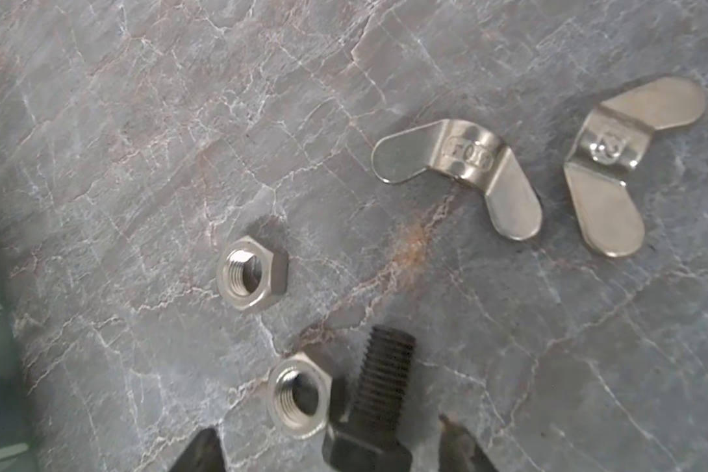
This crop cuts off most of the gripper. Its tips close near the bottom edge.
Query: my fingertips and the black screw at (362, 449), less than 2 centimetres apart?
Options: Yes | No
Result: No
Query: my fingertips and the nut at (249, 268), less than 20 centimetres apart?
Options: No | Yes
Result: Yes
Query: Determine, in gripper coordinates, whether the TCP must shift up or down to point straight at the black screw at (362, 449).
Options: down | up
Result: down
